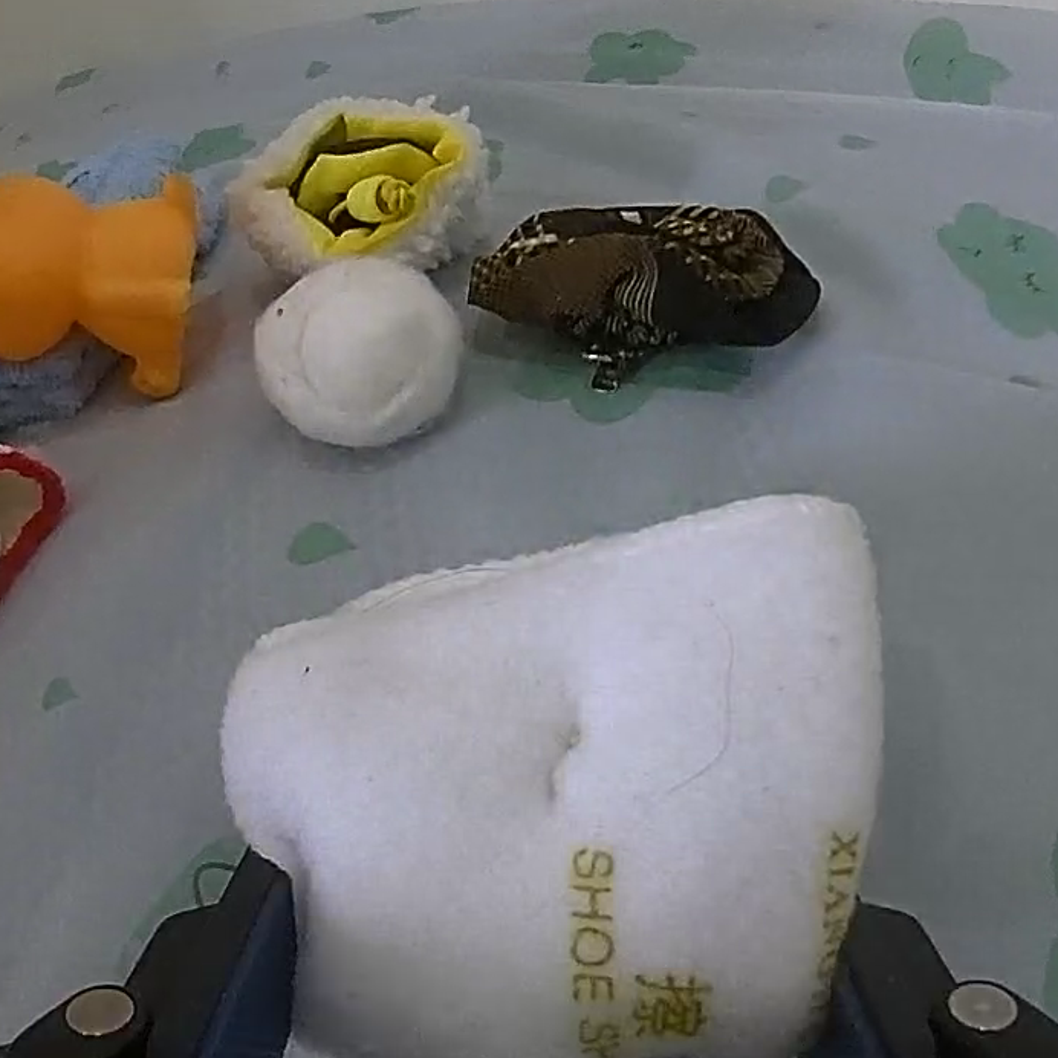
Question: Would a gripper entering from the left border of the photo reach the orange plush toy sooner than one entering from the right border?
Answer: yes

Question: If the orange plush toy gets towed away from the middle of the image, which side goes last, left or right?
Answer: right

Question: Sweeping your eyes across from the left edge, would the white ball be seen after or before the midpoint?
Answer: before

